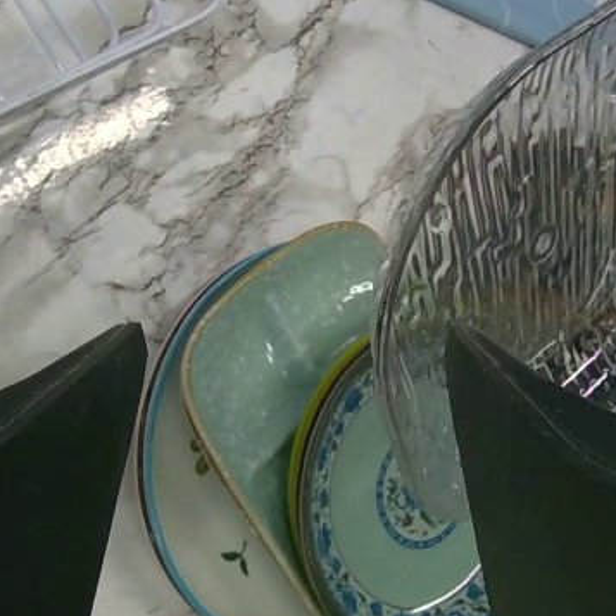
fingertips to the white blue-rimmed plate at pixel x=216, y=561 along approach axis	8 millimetres
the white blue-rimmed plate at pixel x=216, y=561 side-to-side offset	left: 42 millimetres
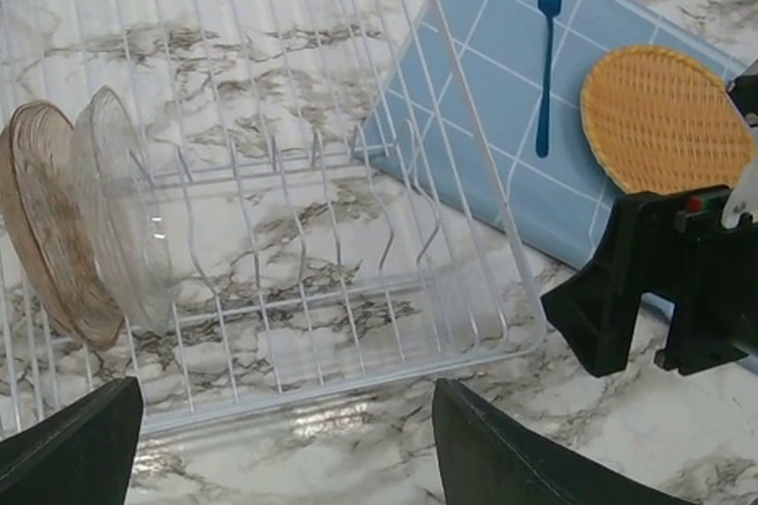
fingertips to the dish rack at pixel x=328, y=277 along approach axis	250 millimetres
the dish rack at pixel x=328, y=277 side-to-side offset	right: 19 millimetres
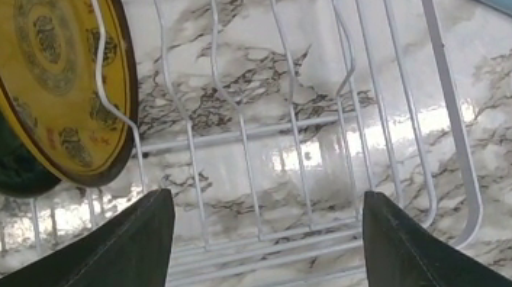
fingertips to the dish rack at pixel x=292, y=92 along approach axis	164 millimetres
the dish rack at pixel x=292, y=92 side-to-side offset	right: 7 millimetres
